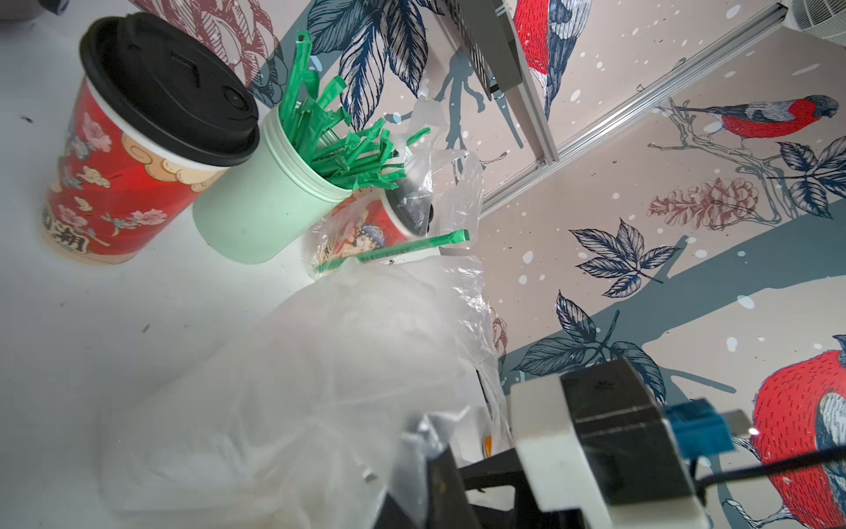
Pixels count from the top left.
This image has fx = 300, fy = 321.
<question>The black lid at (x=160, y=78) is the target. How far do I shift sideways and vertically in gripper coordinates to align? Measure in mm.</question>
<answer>135 left, 97 up</answer>
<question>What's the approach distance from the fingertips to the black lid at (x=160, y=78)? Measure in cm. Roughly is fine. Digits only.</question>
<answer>11</answer>
